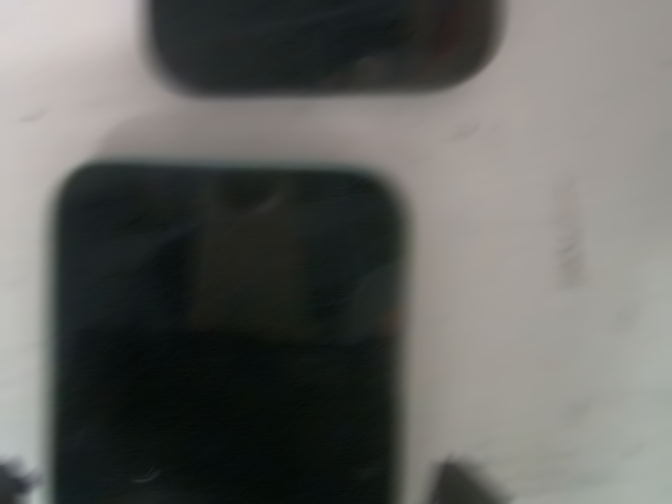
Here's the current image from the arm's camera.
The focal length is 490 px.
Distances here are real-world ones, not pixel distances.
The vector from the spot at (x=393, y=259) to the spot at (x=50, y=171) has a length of 7.5 centimeters.
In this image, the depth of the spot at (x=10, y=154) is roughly 9.3 centimeters.
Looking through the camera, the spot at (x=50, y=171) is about 9.6 centimeters away.
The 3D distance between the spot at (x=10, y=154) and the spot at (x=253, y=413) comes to 7.3 centimeters.
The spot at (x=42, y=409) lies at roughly 10.1 centimeters from the camera.
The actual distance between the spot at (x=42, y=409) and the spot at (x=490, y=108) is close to 11.6 centimeters.
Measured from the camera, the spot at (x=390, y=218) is 10.2 centimeters away.
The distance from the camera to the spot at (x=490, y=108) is 11.3 centimeters.
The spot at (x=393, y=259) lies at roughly 10.3 centimeters from the camera.
